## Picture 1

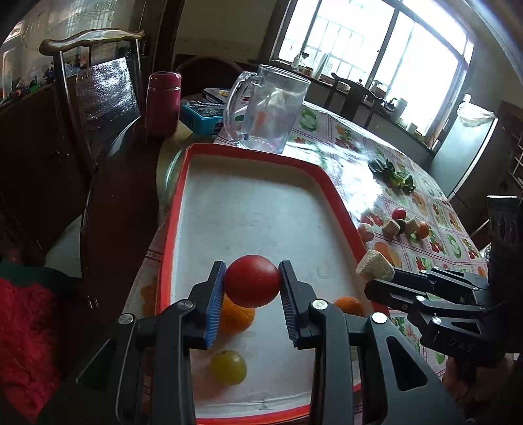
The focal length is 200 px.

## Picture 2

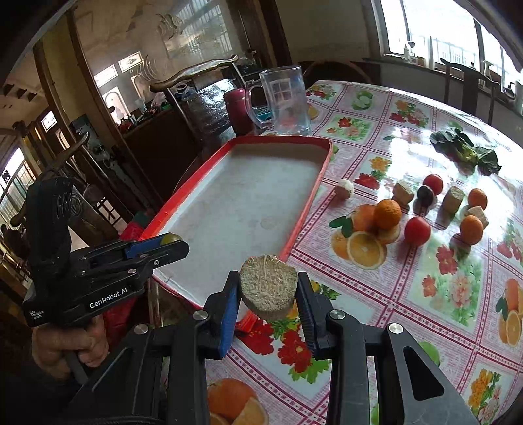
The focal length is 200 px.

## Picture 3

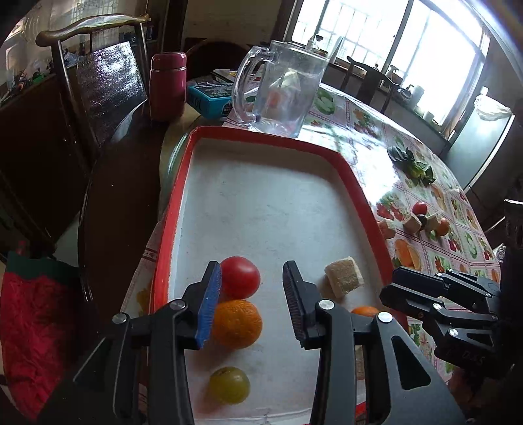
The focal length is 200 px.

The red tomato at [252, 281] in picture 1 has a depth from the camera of 10 centimeters.
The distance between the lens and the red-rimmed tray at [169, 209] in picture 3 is 15 centimeters.
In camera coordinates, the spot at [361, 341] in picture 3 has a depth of 6 centimeters.
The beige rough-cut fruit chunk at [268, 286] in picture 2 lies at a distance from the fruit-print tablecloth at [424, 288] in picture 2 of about 17 centimeters.
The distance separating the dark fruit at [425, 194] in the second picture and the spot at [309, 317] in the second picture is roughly 24 centimeters.
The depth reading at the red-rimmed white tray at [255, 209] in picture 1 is 24 centimeters.
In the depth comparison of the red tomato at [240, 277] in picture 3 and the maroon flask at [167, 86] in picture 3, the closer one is the red tomato.
